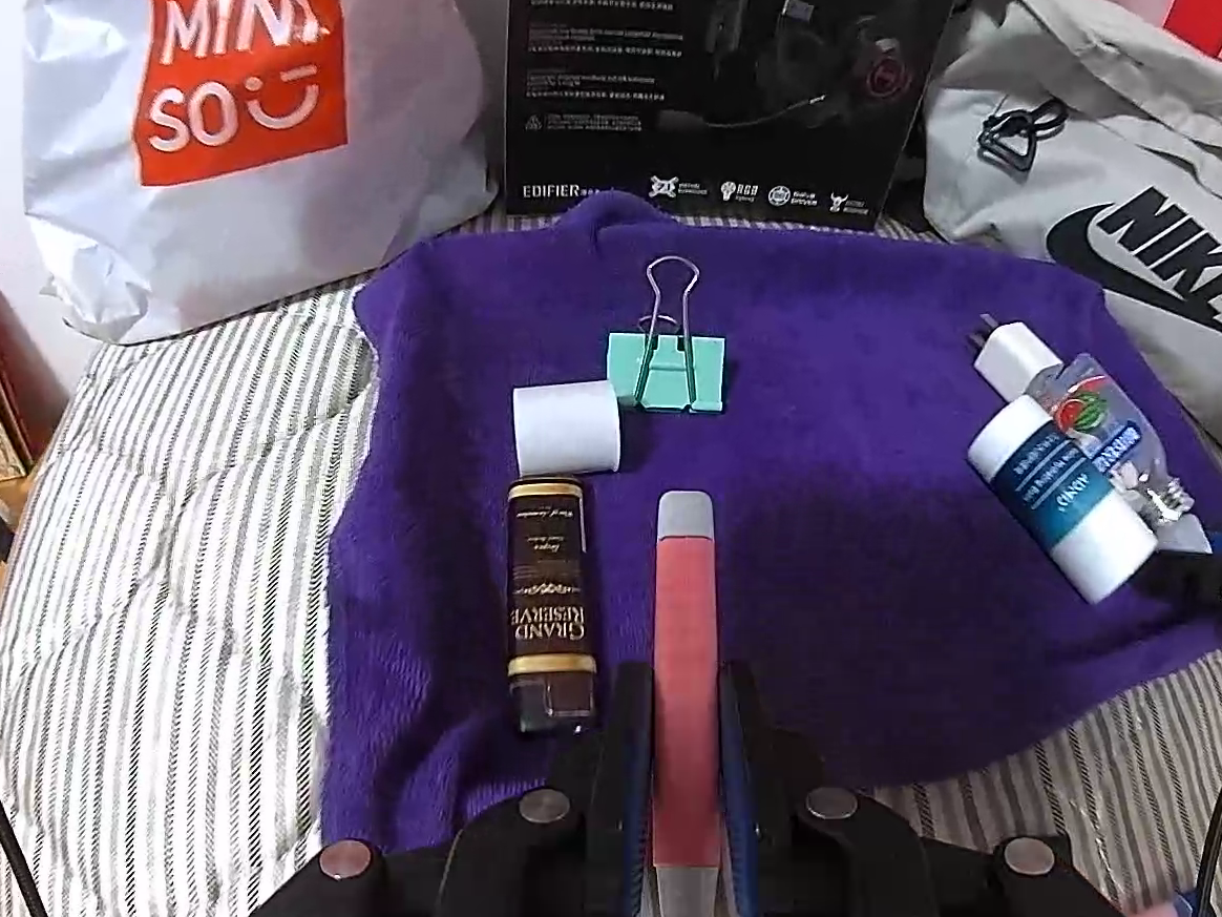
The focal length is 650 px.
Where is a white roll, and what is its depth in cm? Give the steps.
Position in the image: (568, 425)
Edges: (515, 434), (619, 424)
Size in pixels = √((619 - 515)² + (434 - 424)²) = 104 px
Actual size ≈ 3.1 cm
Depth = focal length · actual size / size in pixels = 650 · 3.1 / 104 = 19.4 cm
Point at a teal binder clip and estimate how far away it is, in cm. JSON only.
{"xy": [668, 371], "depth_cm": 22.1}
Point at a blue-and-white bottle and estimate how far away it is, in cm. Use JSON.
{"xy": [1059, 492], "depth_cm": 19.5}
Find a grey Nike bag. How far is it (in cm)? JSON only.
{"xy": [1164, 229], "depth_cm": 24.3}
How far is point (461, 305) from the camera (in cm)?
22.0
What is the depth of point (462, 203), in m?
0.27
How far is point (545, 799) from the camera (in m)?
0.08
